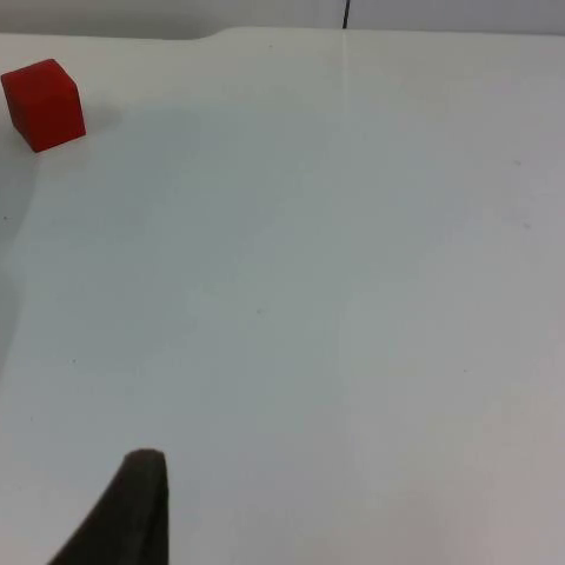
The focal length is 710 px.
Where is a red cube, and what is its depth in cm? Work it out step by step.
Location: (42, 105)
Edge pixels: (31, 65), (58, 145)
Size in the image = sqrt((58 - 31)^2 + (145 - 65)^2) = 84 px
Physical size ≈ 6.8 cm
Depth = focal length * physical size / size in the image = 710 * 6.8 / 84 = 57.5 cm
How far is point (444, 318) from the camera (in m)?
0.487
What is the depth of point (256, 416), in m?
0.439
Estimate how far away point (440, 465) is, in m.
0.416
